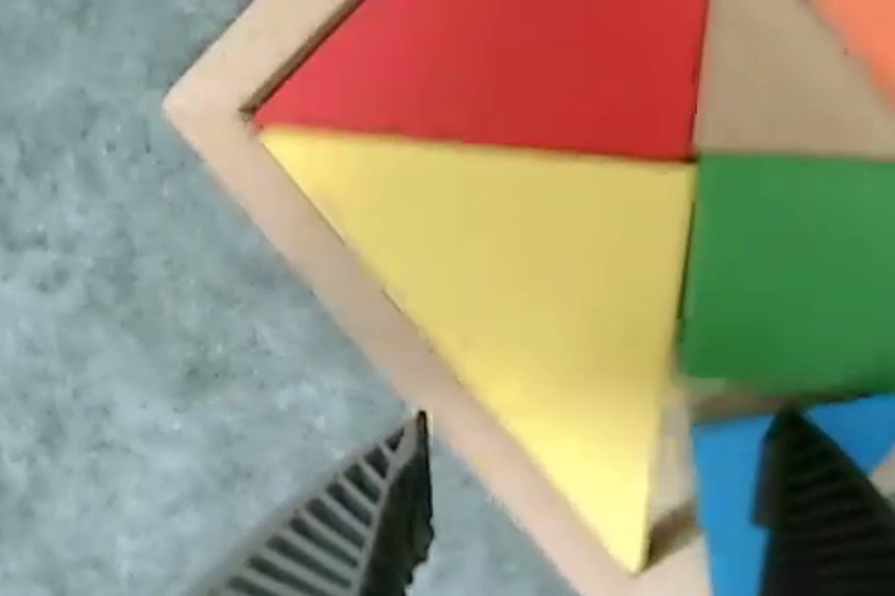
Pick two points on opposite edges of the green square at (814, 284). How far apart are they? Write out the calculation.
True size ≈ 3.5 cm
Opposite edges: (807, 390), (823, 158)
Size in the image = √((823 − 807)² + (390 − 158)²) = 233 px
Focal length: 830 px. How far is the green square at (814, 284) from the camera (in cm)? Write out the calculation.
Depth = focal length × true size / size in the image = 830 × 3.5 / 233 = 12.5 cm
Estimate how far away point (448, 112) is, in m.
0.12
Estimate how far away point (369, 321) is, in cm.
13.4
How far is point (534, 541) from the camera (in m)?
0.14
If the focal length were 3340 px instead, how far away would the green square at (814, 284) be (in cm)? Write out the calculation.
Depth = focal length × true size / size in the image = 3340 × 3.5 / 233 = 50.2 cm
